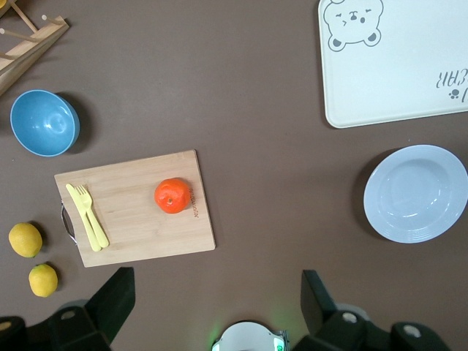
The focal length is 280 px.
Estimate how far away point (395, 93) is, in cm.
58.4
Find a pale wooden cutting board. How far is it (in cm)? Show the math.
Pixel: (142, 232)
Endpoints: (72, 223), (205, 199)
Size in pixels = sqrt((205 - 72)^2 + (223 - 199)^2) = 135 px
Actual size: about 32.3 cm
Distance = focal length * actual size / size in pixels = 280 * 32.3 / 135 = 67.0 cm
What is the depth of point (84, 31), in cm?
58.0
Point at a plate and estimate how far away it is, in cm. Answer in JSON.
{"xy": [417, 189], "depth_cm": 62.4}
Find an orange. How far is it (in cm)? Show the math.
Pixel: (172, 191)
Endpoints: (154, 195), (190, 195)
Size in pixels = 190 - 154 = 36 px
Actual size: about 7.3 cm
Distance = focal length * actual size / size in pixels = 280 * 7.3 / 36 = 56.8 cm
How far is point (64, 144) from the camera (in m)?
0.613
